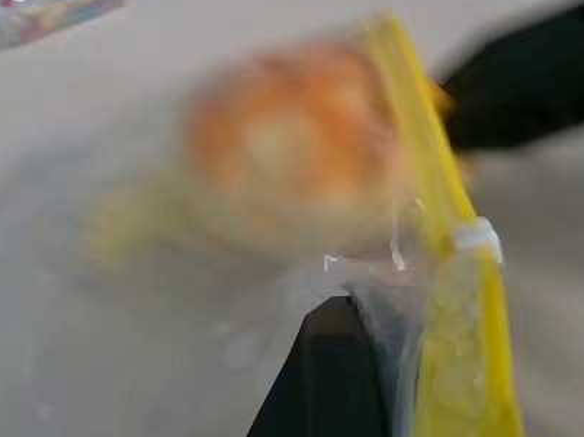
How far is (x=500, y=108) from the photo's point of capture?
15.2 centimetres

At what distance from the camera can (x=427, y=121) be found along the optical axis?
0.12 metres

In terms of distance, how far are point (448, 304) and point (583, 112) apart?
104 millimetres

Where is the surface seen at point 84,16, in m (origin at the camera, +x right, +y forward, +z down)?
(-0.140, 0.401, -0.136)

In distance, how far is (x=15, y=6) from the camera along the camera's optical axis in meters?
0.41

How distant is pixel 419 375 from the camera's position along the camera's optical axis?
0.07m

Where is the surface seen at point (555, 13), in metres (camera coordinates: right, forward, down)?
(0.069, 0.154, -0.054)

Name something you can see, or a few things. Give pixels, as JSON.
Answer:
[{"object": "clear plastic bag", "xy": [272, 203]}]

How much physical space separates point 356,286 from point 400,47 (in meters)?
0.07

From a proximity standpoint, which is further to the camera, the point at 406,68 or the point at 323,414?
the point at 406,68

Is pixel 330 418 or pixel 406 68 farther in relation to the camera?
pixel 406 68

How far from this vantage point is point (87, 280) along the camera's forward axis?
0.660 ft

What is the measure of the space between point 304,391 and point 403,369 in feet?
0.04

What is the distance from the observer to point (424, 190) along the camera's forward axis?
102 millimetres

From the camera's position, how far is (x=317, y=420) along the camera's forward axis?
64 mm

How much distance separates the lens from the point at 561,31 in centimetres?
14.9

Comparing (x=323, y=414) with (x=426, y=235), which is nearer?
(x=323, y=414)
